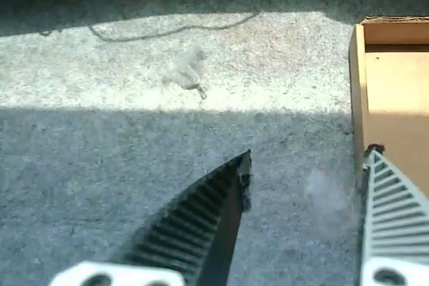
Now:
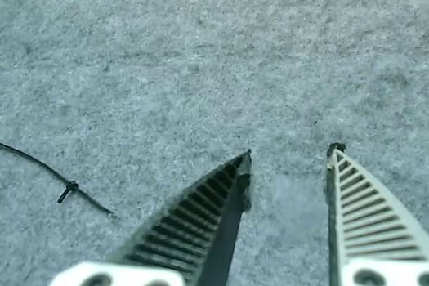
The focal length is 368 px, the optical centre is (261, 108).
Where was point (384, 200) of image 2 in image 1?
on the gripper
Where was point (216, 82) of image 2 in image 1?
hidden
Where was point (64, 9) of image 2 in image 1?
[20, 169]
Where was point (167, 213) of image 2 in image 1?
on the gripper
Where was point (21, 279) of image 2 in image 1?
out of view
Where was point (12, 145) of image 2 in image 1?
out of view
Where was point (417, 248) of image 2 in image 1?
on the gripper
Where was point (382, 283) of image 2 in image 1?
on the gripper
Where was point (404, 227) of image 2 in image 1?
on the gripper
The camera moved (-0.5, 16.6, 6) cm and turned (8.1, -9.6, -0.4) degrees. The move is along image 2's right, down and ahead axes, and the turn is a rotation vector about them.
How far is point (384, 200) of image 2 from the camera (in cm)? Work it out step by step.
In image 1: it moves with the camera, so can't triangulate
Estimated depth ≈ 10.3 cm
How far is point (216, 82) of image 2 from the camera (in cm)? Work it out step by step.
In image 1: hidden, so can't triangulate
Estimated depth ≈ 22.0 cm
